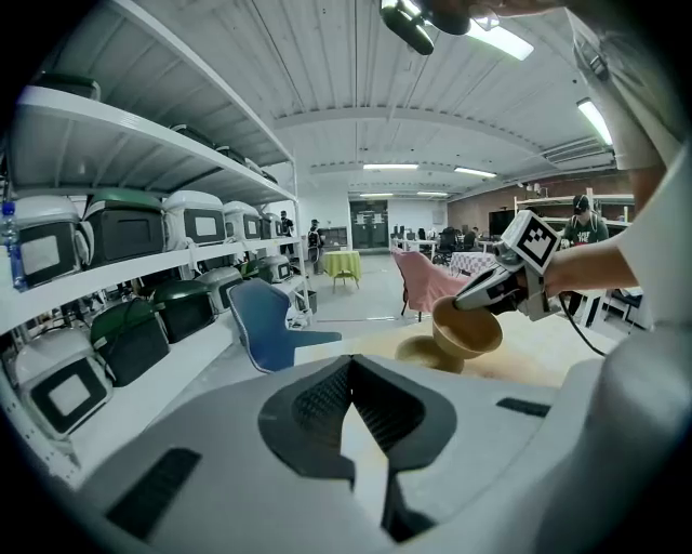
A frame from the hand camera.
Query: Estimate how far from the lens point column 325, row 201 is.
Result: I'd say 5.03 metres.
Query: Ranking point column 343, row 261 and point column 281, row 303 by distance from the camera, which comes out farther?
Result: Point column 343, row 261 is farther.
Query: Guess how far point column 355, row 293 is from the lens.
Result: Its depth is about 2.94 metres.
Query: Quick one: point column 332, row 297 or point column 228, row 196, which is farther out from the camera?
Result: Farther: point column 332, row 297
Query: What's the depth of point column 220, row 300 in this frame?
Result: Roughly 0.82 metres from the viewpoint.
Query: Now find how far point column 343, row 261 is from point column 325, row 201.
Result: approx 3.14 metres
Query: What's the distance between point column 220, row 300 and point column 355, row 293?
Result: About 2.31 metres apart.
